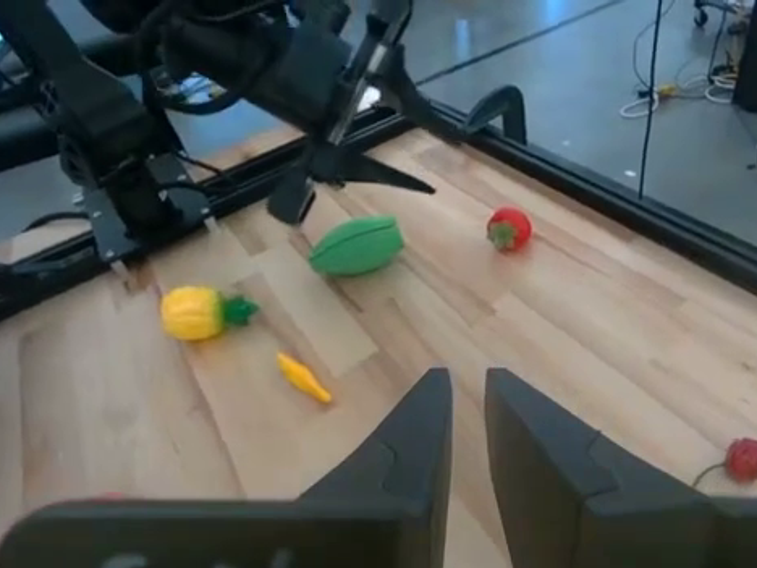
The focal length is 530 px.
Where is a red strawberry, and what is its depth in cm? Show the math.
Location: (510, 227)
Opposite edges: (493, 213), (523, 243)
Size in the image = sqrt((523 - 493)**2 + (243 - 213)**2) = 42 px
Real size ~ 3.8 cm
Depth = focal length * real size / size in the image = 530 * 3.8 / 42 = 48.0 cm
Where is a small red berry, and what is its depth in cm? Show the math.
Location: (746, 460)
Opposite edges: (746, 439), (746, 483)
Size in the image = 483 - 439 = 44 px
Real size ~ 2.4 cm
Depth = focal length * real size / size in the image = 530 * 2.4 / 44 = 28.9 cm
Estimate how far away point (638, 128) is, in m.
2.259
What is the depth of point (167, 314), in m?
0.446
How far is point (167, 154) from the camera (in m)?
0.674
